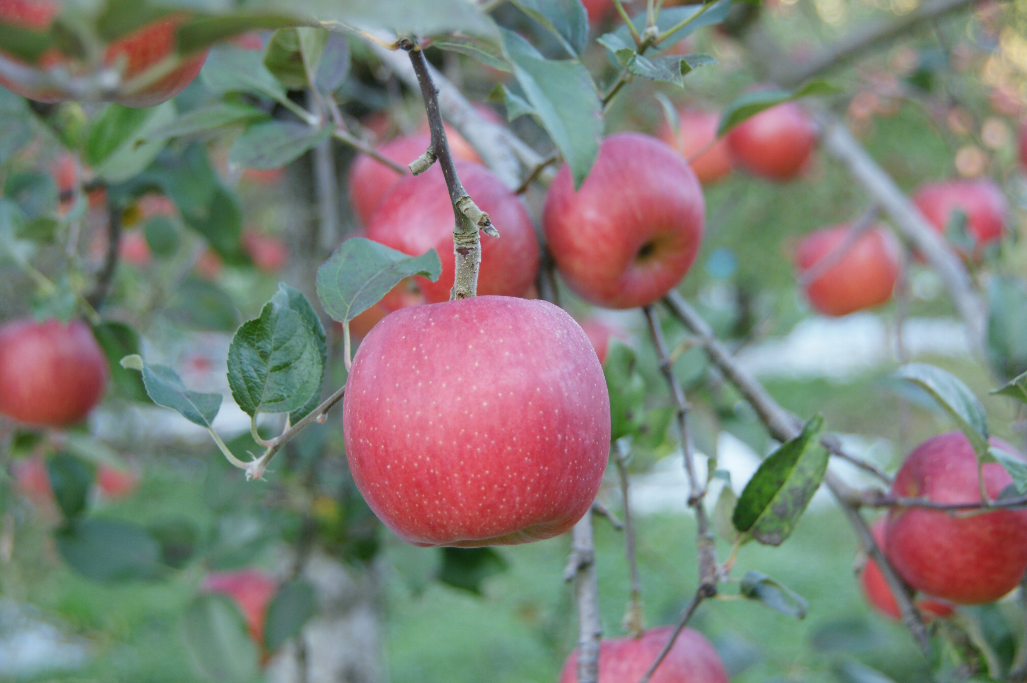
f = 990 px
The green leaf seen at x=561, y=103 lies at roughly 0.382 metres from the camera.
